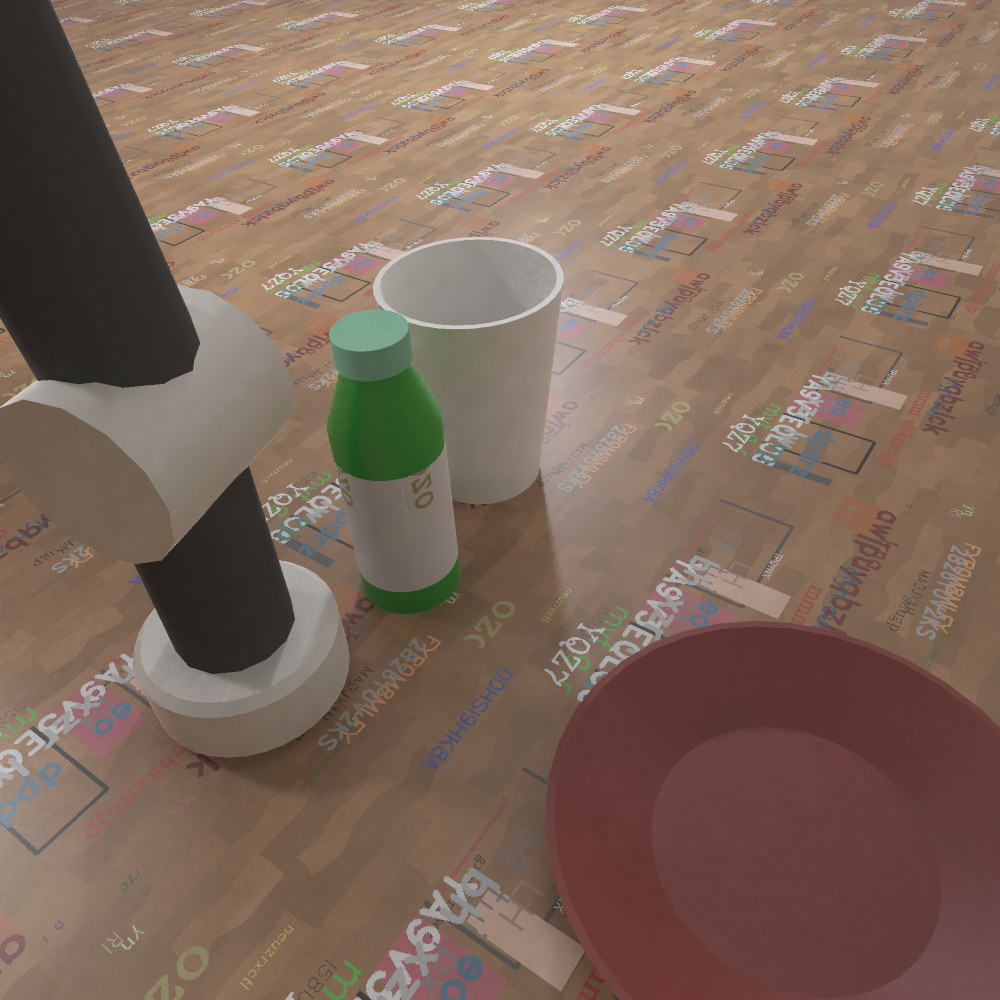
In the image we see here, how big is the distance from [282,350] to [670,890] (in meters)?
0.415

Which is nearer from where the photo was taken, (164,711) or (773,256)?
(164,711)

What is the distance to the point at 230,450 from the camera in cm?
27.2

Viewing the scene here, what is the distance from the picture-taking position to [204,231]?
71.8 cm

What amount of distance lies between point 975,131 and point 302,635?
2.591 ft

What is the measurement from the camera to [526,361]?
0.391 meters

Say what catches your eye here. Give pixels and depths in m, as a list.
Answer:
- plate [779,823]: 0.311 m
- cup [485,359]: 0.380 m

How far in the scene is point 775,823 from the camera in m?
0.311

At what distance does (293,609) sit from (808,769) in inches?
8.30

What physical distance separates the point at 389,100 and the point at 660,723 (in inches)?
32.46

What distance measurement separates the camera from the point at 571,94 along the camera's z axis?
932 mm

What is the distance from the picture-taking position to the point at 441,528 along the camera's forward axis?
37.5 centimetres

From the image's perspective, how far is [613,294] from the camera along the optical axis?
607 millimetres

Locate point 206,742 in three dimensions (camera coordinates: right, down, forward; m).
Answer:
(-0.114, 0.094, 0.336)

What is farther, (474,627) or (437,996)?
(474,627)

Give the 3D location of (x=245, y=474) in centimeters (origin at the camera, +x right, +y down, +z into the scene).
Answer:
(-8.7, -0.9, 29.8)

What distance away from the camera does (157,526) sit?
259 mm

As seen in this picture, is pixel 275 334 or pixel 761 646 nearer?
pixel 761 646
